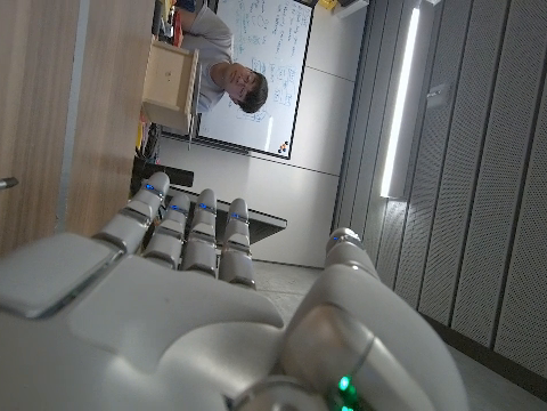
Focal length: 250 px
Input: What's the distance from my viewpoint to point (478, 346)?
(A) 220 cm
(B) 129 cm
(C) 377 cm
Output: B
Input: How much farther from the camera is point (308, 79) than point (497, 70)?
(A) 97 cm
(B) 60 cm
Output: A
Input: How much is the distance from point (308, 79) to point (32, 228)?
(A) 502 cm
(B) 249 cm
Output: B
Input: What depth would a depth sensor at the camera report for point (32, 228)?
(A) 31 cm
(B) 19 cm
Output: B
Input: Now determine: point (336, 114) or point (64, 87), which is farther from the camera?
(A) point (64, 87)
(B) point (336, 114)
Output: B
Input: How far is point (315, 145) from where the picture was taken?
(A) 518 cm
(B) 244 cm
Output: B
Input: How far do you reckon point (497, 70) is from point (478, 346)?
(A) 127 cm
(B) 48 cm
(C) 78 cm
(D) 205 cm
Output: A
